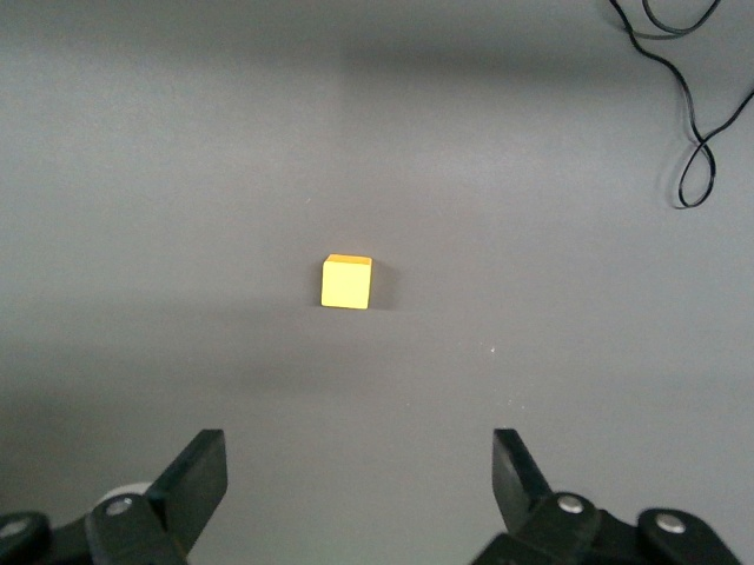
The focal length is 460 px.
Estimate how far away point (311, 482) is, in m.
0.60
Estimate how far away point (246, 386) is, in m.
0.58
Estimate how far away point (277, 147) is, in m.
0.52
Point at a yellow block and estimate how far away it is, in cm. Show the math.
Position in the image: (346, 273)
Edge pixels: (323, 279), (369, 283)
Apparent span = √((369 − 323)² + (283 − 279)²) = 46 px
True span ≈ 5.0 cm
Distance from the camera = focal length × true span / apparent span = 460 × 5.0 / 46 = 50.0 cm
